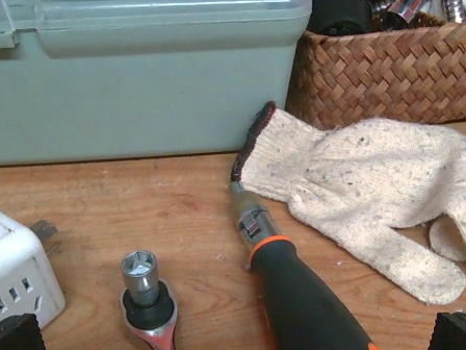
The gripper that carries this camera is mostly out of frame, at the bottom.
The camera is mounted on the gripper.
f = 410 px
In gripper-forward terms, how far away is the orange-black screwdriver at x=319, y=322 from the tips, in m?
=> approximately 0.054 meters
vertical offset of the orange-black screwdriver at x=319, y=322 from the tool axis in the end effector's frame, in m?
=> 0.047 meters down
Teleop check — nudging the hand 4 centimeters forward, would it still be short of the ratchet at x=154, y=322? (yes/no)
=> yes
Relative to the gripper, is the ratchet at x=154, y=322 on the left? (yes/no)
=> yes
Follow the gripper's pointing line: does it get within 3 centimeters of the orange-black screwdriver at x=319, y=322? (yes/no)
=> no
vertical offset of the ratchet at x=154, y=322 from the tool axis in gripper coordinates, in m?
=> 0.065 meters down
